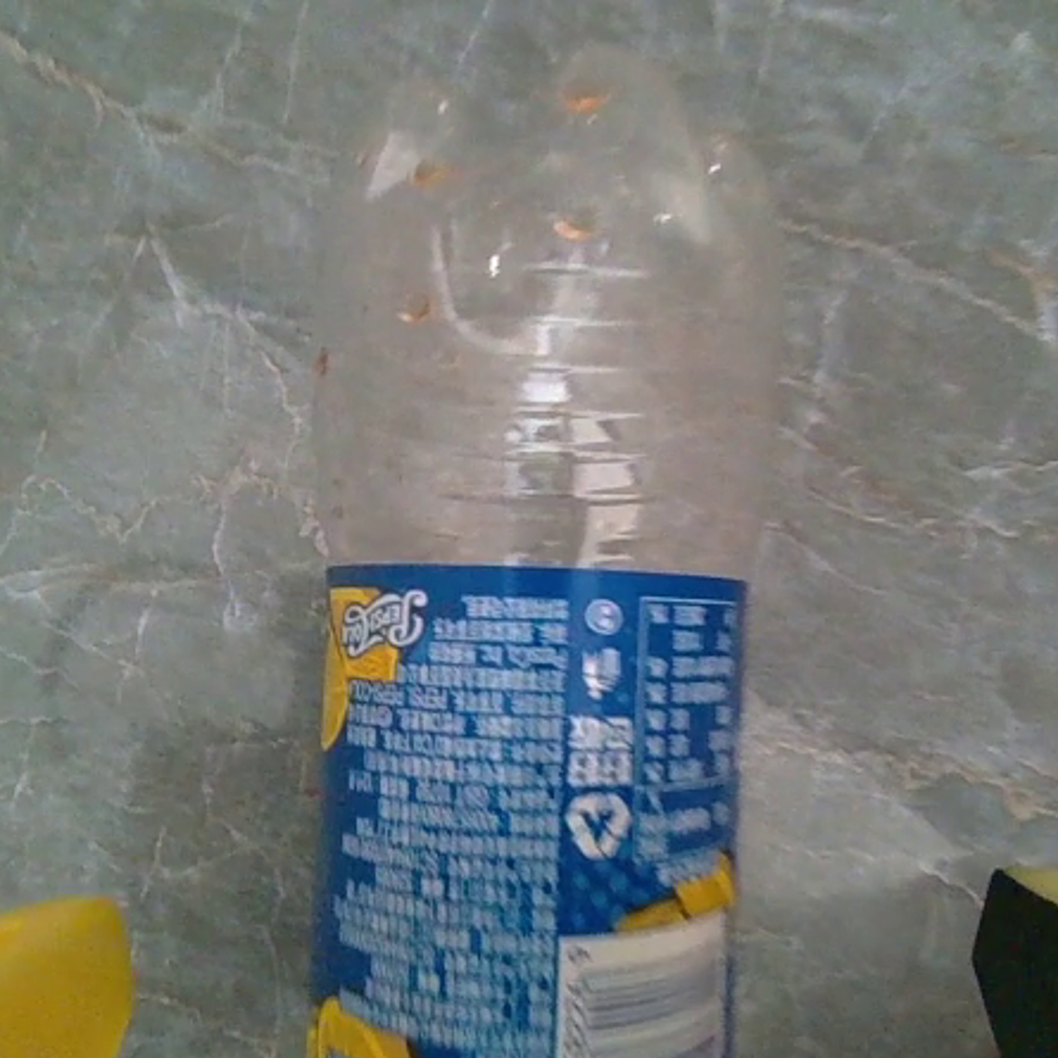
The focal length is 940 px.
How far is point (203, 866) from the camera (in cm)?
15.1
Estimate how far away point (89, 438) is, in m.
0.15
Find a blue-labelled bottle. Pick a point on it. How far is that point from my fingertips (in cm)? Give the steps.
Where the fingertips would meet: pixel (549, 918), depth: about 9.4 cm
Blue-labelled bottle: pixel (526, 783), depth: about 10.2 cm
Forward = object depth - fingertip depth = 10.2 - 9.4 = 0.8 cm
Right of the fingertips: about -0.2 cm
Down from the fingertips: about -1.2 cm
Distance = sqrt(forward^2 + right^2 + down^2) = sqrt(0.8^2 + (-0.2)^2 + (-1.2)^2) = 1.5 cm
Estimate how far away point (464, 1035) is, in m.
0.10
